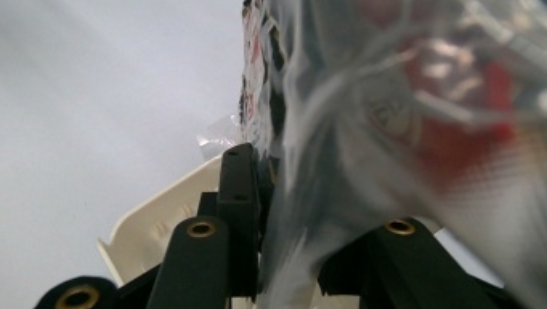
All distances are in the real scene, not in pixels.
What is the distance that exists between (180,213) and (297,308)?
0.724 ft

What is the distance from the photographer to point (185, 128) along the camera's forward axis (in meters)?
0.34

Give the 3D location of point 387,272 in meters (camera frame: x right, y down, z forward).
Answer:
(0.020, 0.021, 0.063)

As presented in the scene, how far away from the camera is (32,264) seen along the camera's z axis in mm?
258

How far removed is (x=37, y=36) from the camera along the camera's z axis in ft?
1.24

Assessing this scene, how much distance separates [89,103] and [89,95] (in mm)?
11

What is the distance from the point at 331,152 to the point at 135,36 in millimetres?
398

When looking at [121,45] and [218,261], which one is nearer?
[218,261]

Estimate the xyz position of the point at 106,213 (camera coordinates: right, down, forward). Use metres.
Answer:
(-0.143, 0.051, 0.288)

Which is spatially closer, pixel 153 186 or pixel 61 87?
pixel 153 186

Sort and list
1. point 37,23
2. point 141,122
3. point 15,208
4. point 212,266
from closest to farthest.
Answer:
point 212,266, point 15,208, point 141,122, point 37,23

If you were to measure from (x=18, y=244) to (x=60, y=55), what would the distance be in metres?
0.21

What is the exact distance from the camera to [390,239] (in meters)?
0.07

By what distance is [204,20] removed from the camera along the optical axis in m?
0.43

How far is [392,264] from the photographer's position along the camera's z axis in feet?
0.20

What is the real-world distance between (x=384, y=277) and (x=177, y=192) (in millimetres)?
219

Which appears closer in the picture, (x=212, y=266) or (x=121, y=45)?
(x=212, y=266)

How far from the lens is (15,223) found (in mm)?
272

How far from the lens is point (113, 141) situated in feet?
1.06

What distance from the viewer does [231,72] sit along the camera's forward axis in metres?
0.39

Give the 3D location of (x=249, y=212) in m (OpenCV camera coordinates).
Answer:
(-0.005, 0.013, 0.077)

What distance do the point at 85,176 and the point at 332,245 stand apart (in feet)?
0.96

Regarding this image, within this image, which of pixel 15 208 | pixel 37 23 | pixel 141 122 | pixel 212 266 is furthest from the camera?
pixel 37 23
